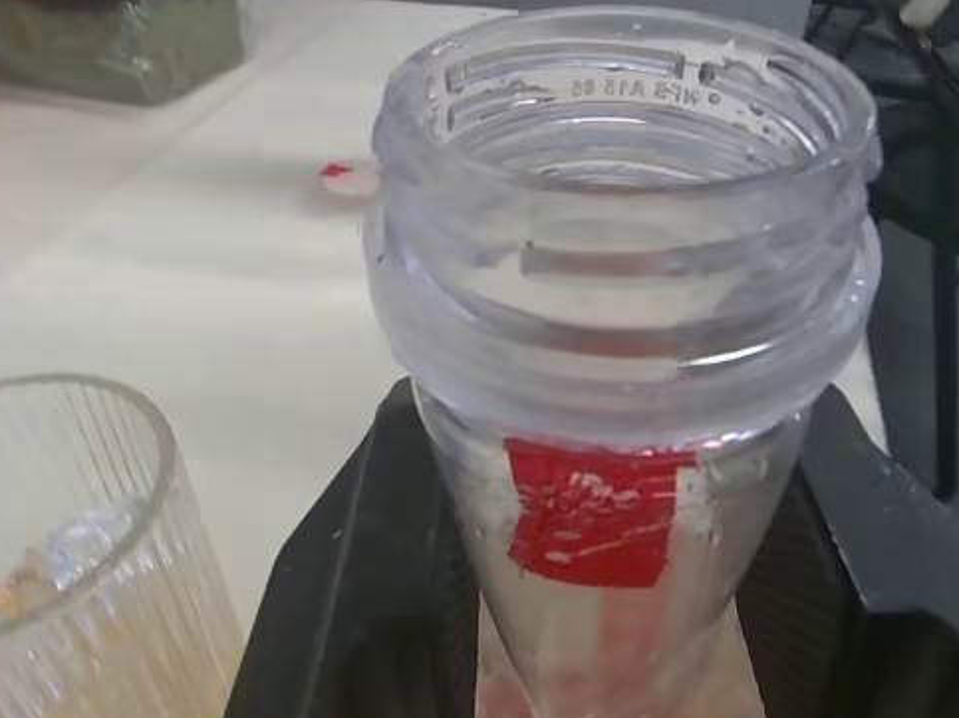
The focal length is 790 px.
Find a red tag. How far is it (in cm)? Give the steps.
Pixel: (594, 524)
Edge pixels: (522, 511), (672, 522)
Size in the image = sqrt((672 - 522)^2 + (522 - 511)^2) = 150 px
Actual size: about 1.1 cm
Distance from the camera = focal length * actual size / size in the image = 790 * 1.1 / 150 = 5.8 cm
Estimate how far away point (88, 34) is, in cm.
48.5
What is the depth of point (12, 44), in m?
0.505
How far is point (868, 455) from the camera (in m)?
0.064
